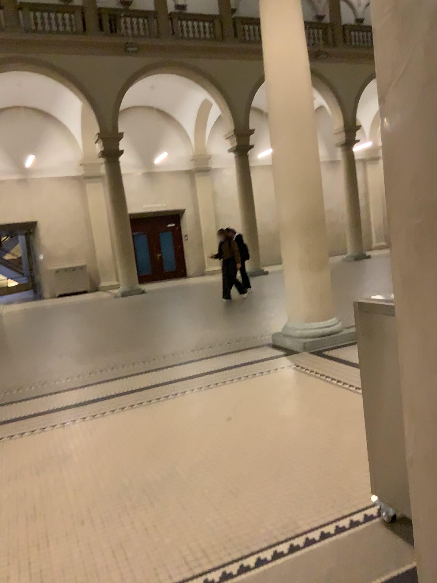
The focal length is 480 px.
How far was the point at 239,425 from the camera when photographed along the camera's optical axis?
3.51 m

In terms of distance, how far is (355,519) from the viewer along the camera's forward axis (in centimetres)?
220

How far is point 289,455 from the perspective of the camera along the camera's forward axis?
2953mm

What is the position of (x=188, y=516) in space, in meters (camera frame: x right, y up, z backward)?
(-0.14, -1.15, -2.40)

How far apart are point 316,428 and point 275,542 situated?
1.27 m

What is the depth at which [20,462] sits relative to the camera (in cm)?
331

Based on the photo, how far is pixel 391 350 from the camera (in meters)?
1.47

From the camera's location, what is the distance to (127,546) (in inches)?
87.4

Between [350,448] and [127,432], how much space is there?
5.36 ft

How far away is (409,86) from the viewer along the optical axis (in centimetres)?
119

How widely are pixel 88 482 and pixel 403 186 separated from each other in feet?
8.21

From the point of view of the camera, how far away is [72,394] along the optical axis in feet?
15.3

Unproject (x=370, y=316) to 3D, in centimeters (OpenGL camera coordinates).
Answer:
(58, -12, -183)

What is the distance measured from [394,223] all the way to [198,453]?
2.28m

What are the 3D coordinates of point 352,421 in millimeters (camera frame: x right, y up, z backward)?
(932, -938, -3336)

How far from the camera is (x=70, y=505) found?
2646 millimetres

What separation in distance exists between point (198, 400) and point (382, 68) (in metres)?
3.33

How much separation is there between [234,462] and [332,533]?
91 cm
